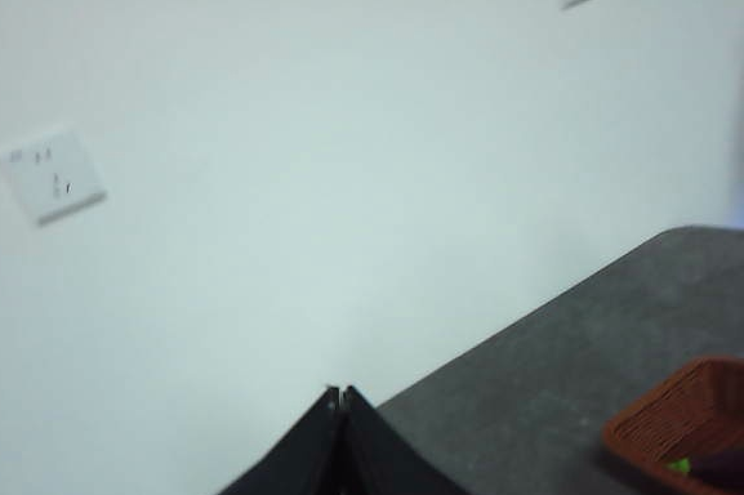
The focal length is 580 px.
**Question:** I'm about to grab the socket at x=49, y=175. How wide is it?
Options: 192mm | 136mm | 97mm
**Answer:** 97mm

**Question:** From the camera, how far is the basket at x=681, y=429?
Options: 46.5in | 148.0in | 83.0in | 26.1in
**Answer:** 26.1in

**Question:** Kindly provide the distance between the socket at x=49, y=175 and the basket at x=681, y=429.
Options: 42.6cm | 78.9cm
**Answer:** 78.9cm

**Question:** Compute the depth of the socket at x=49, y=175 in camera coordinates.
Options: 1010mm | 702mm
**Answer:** 702mm

